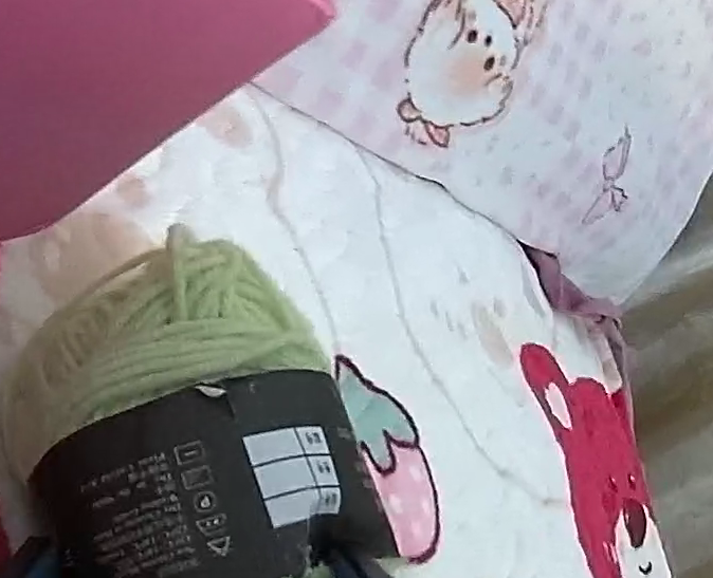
Q1. Find the real distance, not the image one, between the spot at pixel [427, 331] and the spot at pixel [532, 401]. Roughly is fine. Tell me briefly.
A1. Estimated: 11 cm.

Q2. whats closer to the camera the spot at pixel [532, 401] or the spot at pixel [179, 194]
Tell me briefly.
A2. Pretty sure it's the spot at pixel [179, 194].

Q3. Say whether the spot at pixel [427, 331] sits closer to the lens than the spot at pixel [531, 227] does. Yes or no?
A3. yes

Q4. Compute the norm of the vector from the spot at pixel [342, 452] to the spot at pixel [179, 194]. Roughly is fine. Tell me briefly.
A4. Around 14 cm, point to point.

Q5. Which lies at a shorter distance from the camera: the spot at pixel [478, 370] or the spot at pixel [24, 408]? Tell me briefly.
A5. The spot at pixel [24, 408] is in front.

Q6. From the camera, how far is the spot at pixel [342, 452]? Roughly is fine. Tell me briefly.
A6. It's roughly 15 cm from the lens.

Q7. How far apart, point to point, are the spot at pixel [531, 227] and the spot at pixel [478, 370]? Roughly is fine. Tell me briefly.
A7. Somewhere around 17 cm.

